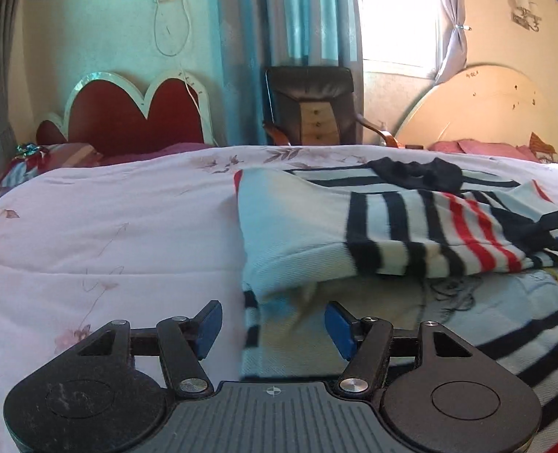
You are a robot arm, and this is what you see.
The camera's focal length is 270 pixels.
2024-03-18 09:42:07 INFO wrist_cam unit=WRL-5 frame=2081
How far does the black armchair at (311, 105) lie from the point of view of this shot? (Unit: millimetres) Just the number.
1219

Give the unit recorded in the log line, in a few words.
The unit is WRL-5.

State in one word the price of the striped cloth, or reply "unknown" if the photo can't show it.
Unknown

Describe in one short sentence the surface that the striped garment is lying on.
It is lying on a bed covered with a white floral sheet.

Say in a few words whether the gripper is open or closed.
The gripper is open.

